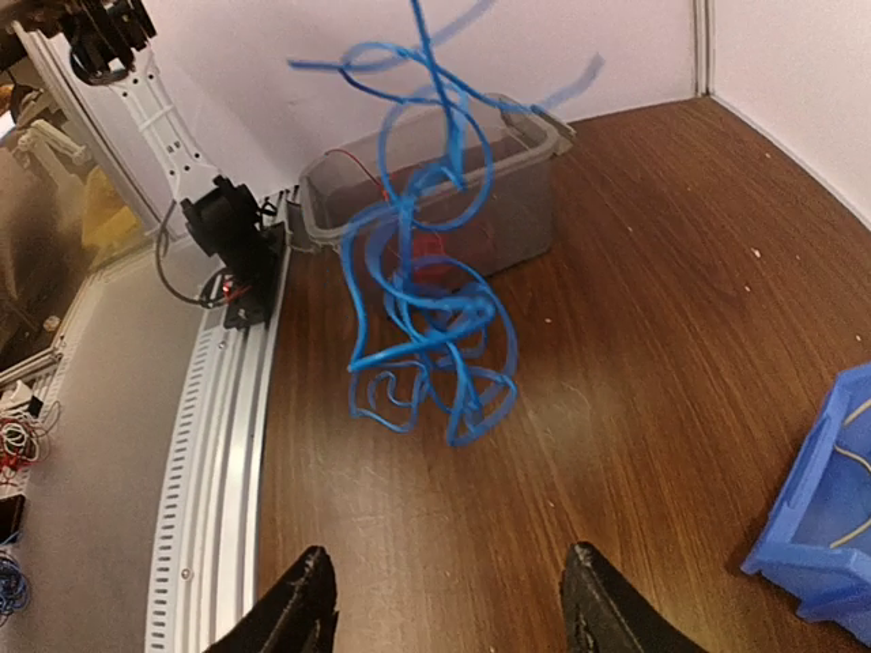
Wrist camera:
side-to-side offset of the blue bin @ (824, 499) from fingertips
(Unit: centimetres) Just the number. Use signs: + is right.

27.3

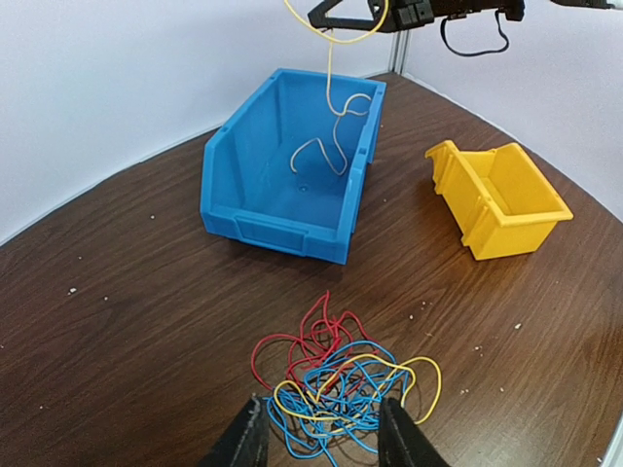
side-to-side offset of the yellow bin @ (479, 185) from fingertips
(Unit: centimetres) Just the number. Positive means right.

16.8

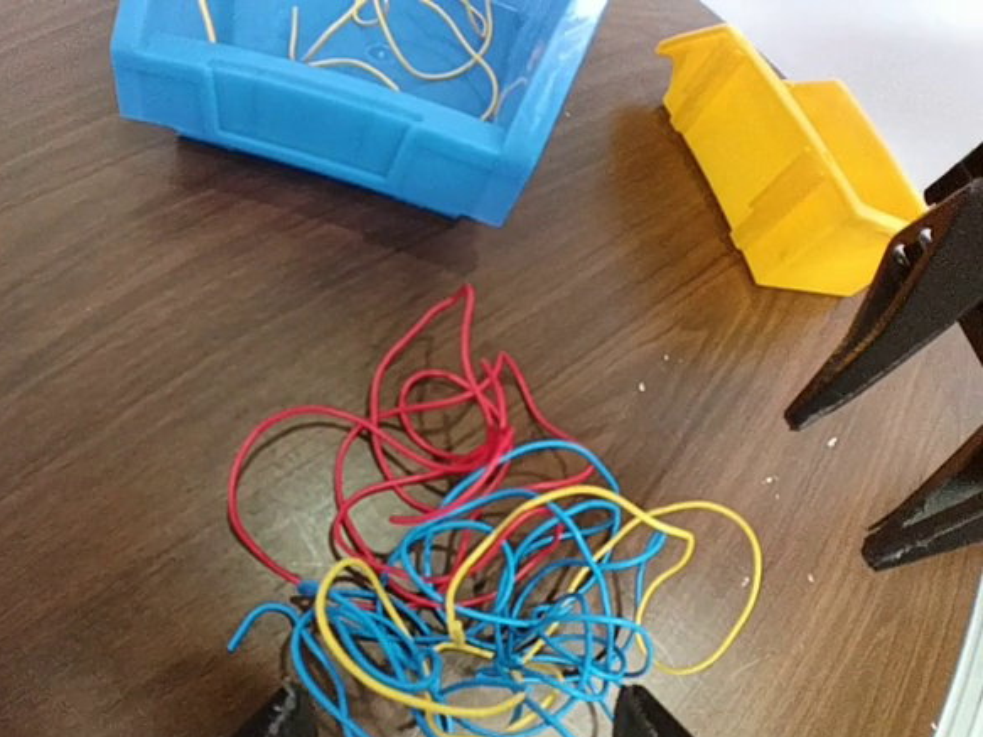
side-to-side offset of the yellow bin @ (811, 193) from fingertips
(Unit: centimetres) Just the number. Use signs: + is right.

16.3

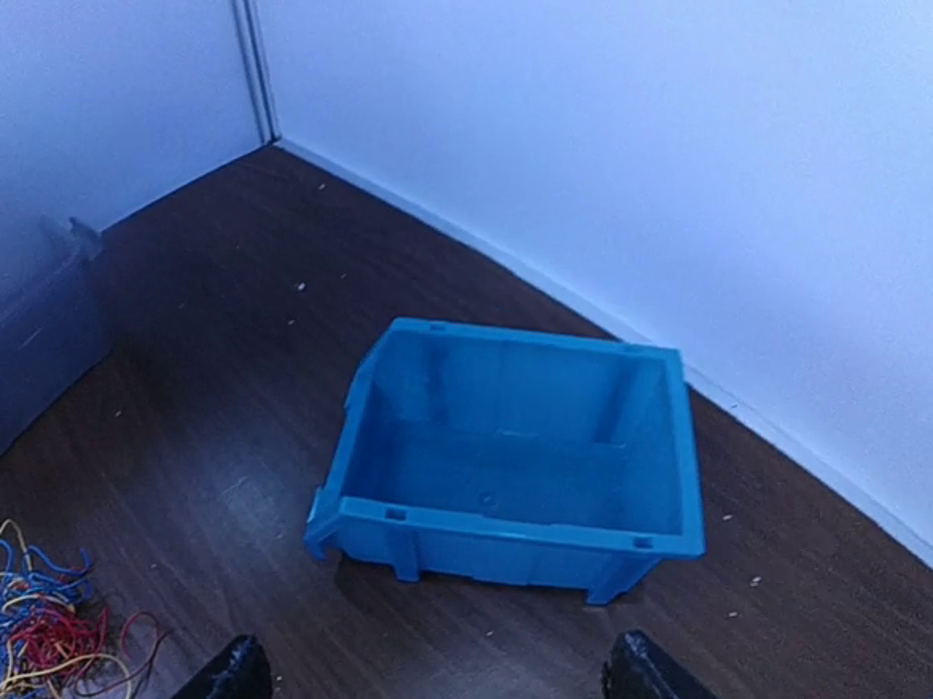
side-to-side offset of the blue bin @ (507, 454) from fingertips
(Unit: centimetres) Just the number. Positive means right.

5.8

